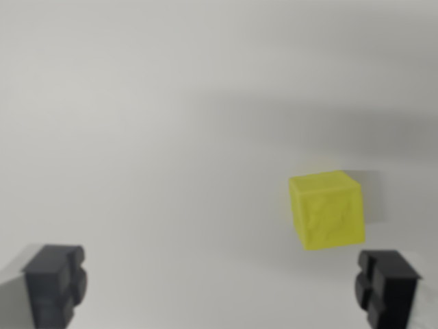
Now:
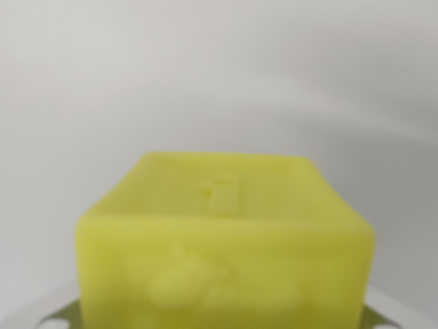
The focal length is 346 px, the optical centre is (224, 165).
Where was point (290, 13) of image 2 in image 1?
[351, 103]
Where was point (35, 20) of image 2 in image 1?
[181, 142]
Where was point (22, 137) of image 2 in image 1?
[178, 219]
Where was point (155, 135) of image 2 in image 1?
[269, 200]
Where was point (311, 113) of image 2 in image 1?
[378, 164]
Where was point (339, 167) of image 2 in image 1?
[406, 197]
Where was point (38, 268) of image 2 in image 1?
[197, 309]
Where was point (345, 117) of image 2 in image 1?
[403, 162]
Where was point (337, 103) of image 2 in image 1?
[396, 154]
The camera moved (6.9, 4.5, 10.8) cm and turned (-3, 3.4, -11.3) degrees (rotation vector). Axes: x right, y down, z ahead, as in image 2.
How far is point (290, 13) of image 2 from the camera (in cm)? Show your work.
Match in image 1: (351, 103)
Lens distortion: small
Without the rotation = (351, 103) rotated by (3, -3.4, 11.3) degrees = (341, 110)
Disparity in y = 110 - 13 = 97 px
Pixels from centre = 110 - 165 = -55 px
Depth = (focal length * move down - pixels from centre * move ahead) / disparity = (346 * 4.5 - (-55) * 10.8) / 97 = (1557 - (-594)) / 97 = 2151 / 97 = 22.2 cm
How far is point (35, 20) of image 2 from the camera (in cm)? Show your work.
Match in image 1: (181, 142)
Lens distortion: small
Without the rotation = (181, 142) rotated by (3, -3.4, 11.3) degrees = (167, 113)
Disparity in x = 167 - 35 = 132 px
Pixels from centre = 167 - 224 = -57 px
Depth = (focal length * move right - pixels from centre * move ahead) / disparity = (346 * 6.9 - (-57) * 10.8) / 132 = (2387.4 - (-615.6)) / 132 = 3003 / 132 = 22.8 cm
